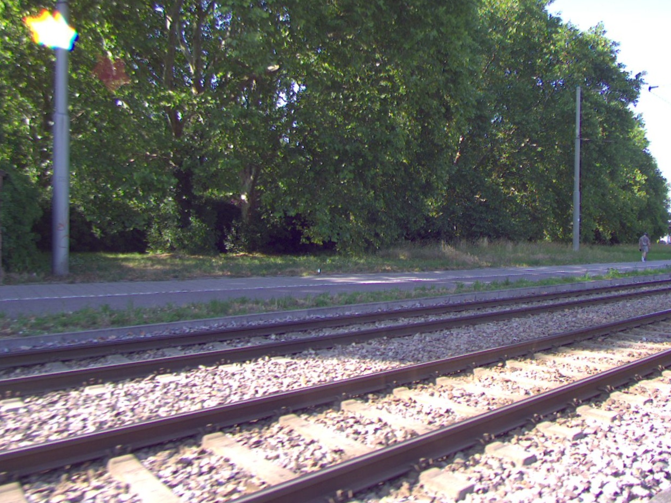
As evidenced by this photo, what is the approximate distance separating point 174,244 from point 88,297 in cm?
1037

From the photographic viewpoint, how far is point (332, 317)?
8.68 meters

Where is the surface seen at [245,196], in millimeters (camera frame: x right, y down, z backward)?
(-4922, -2911, -29301)

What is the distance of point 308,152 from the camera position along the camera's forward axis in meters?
18.8

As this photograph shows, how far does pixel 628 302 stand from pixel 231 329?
8627 mm

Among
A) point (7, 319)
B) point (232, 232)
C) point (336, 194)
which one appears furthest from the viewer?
point (232, 232)

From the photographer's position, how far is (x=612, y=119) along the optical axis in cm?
3417

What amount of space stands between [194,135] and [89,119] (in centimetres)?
368

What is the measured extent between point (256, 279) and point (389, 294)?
4.00m

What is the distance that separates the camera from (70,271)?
1310 centimetres

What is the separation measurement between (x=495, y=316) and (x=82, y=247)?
2182 cm

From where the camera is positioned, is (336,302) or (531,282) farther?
(531,282)

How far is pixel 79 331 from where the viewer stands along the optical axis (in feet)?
23.9

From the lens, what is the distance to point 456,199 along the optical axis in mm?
35521

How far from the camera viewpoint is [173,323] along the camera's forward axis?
8.06 metres

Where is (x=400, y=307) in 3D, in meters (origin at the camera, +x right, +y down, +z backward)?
(1.34, 1.10, -10.81)

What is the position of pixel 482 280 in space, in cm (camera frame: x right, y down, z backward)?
(392, 75, -1403)

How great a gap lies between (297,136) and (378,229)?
5.47 m

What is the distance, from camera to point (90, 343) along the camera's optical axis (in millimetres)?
7113

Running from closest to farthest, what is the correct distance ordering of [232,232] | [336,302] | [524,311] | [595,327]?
[595,327], [524,311], [336,302], [232,232]

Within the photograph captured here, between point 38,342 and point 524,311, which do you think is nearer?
point 38,342

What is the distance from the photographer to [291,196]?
1904 centimetres

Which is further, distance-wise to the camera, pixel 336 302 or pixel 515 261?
pixel 515 261
